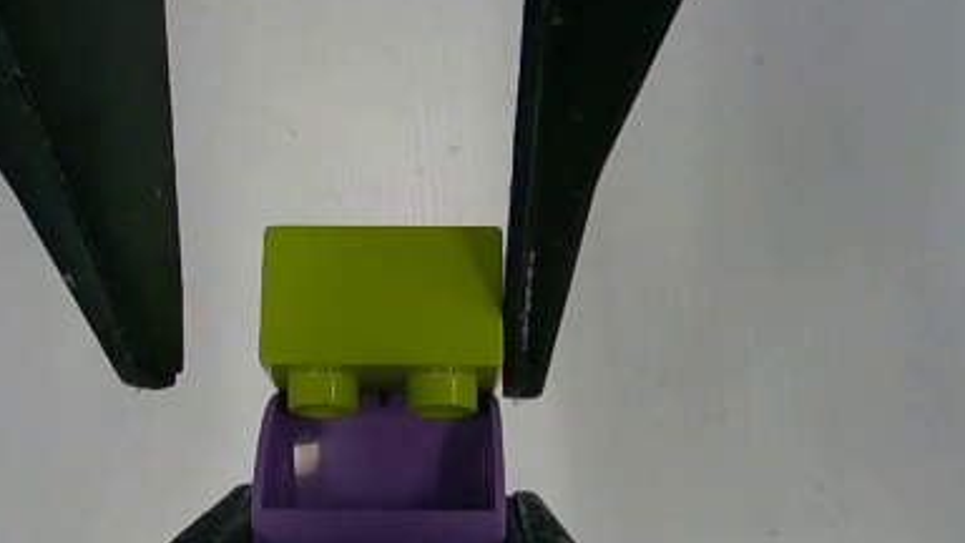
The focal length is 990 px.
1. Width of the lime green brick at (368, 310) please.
About 2.1 cm
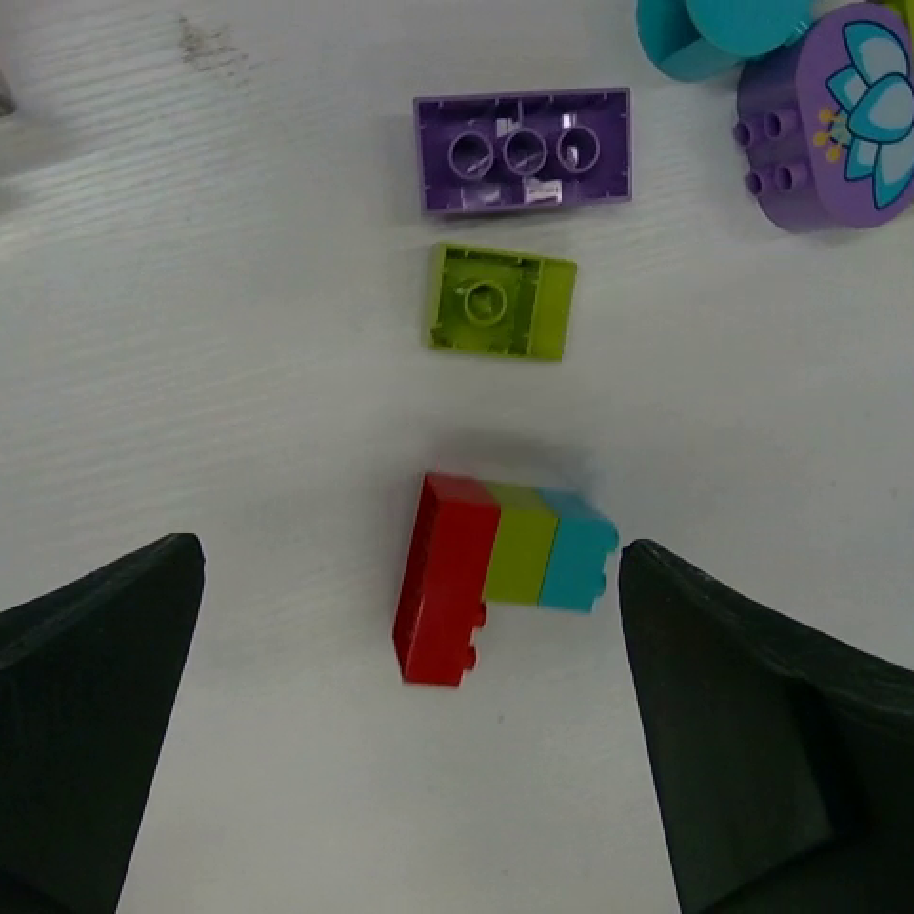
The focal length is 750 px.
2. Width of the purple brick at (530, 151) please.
About 3.1 cm
